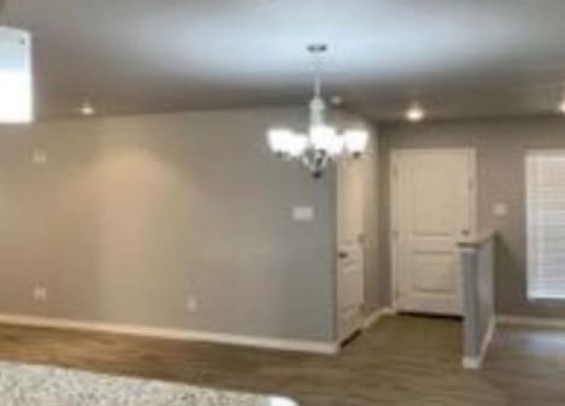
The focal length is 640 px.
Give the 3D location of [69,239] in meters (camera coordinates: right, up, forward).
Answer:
(-2.52, -0.43, 7.50)

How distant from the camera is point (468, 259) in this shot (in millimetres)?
5703

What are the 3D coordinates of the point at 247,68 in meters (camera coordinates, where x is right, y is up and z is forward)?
(-0.25, 0.95, 4.47)

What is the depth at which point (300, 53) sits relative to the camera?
3994 millimetres

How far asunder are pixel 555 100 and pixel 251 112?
306 cm

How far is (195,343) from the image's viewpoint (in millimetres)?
6706

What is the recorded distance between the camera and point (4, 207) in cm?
786

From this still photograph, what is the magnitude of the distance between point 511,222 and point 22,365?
6964 millimetres

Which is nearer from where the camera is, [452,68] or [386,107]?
[452,68]

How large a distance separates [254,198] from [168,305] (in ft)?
5.19

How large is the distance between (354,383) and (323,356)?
90cm

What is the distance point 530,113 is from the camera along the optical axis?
24.5 ft

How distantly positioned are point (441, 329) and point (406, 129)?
2.55 meters

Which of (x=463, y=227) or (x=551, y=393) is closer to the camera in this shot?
(x=551, y=393)

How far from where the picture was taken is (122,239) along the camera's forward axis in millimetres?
7239

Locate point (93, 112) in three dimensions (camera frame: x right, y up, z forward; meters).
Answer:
(-2.09, 1.00, 7.00)

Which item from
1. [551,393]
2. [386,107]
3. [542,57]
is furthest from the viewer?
[386,107]

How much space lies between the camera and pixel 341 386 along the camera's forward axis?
17.4 feet

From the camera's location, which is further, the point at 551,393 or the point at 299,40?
the point at 551,393

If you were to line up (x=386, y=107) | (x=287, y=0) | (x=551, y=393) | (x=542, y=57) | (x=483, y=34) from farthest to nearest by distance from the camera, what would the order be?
(x=386, y=107) > (x=551, y=393) > (x=542, y=57) > (x=483, y=34) > (x=287, y=0)

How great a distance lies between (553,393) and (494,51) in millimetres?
2816

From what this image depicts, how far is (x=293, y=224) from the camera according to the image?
652cm

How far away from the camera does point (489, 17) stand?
3.17 meters
